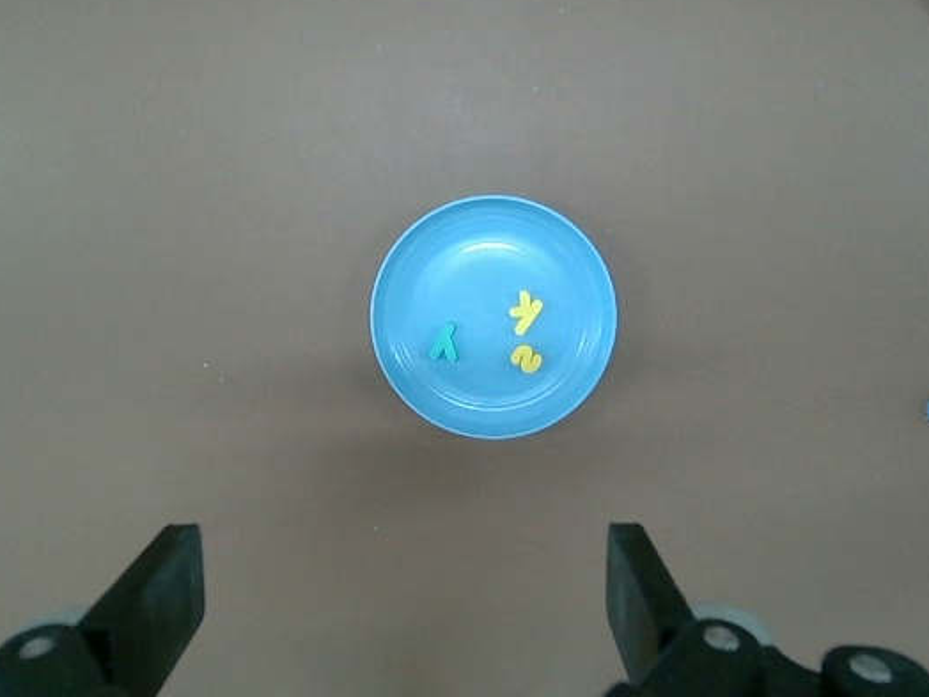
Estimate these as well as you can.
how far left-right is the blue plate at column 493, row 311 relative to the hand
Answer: 4.5 cm right
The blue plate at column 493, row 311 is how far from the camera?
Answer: 56.8 cm
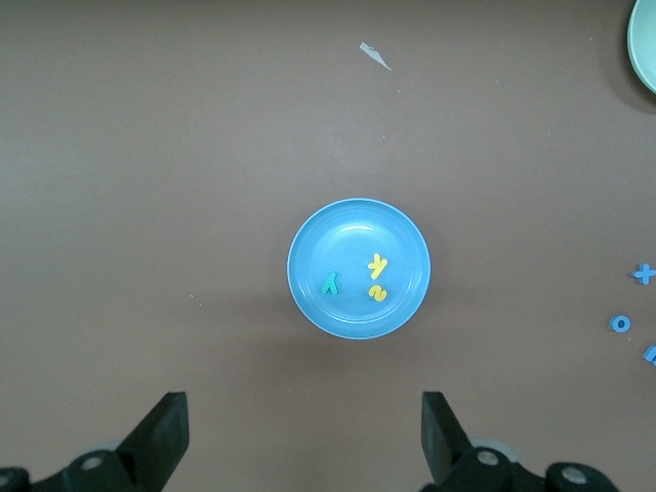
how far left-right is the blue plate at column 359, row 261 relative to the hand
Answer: 4.9 cm right
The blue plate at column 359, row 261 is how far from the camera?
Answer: 56.5 cm
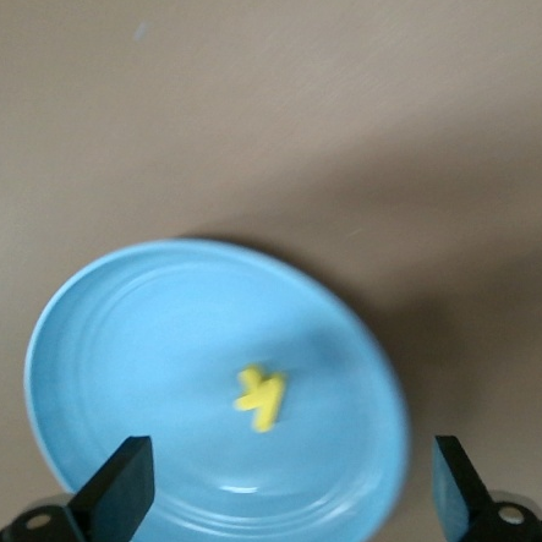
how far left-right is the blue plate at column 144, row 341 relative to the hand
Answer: 8.4 cm left
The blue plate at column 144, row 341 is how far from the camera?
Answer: 24.7 cm
